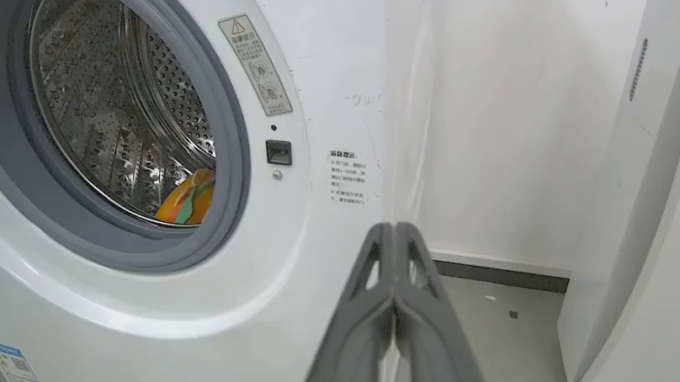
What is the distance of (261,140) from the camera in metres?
0.386

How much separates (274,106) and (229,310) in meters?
0.253

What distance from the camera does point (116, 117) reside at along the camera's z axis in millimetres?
748

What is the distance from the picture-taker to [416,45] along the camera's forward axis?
18.03 inches

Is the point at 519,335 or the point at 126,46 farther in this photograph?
the point at 519,335

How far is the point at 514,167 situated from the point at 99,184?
73.0 centimetres

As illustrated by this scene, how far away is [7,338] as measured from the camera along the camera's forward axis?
24.97 inches

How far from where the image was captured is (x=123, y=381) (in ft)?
1.945

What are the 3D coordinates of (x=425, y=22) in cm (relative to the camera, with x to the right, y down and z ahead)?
(10.8, -21.3, 52.5)

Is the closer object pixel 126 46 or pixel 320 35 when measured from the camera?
pixel 320 35

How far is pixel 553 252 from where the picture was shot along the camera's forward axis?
0.881 metres

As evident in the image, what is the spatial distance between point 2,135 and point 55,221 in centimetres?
11.3

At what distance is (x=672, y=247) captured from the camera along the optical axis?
0.440 metres

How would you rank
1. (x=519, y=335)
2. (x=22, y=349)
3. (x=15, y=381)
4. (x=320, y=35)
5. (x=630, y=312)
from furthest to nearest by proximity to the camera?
1. (x=519, y=335)
2. (x=15, y=381)
3. (x=22, y=349)
4. (x=630, y=312)
5. (x=320, y=35)

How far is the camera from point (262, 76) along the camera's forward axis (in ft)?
1.178

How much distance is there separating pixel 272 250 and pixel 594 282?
0.490 m

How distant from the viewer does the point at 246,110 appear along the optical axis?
1.240 ft

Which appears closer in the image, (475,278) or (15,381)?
(15,381)

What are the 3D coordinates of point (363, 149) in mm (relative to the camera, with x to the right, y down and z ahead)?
(19, -34, 337)

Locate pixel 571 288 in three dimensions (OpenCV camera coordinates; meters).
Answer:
(0.419, 0.175, 0.703)

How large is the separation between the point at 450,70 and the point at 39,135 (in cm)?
65.9

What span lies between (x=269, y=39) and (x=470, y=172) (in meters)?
0.628

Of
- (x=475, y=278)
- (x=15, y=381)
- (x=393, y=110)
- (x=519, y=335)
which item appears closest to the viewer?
(x=393, y=110)
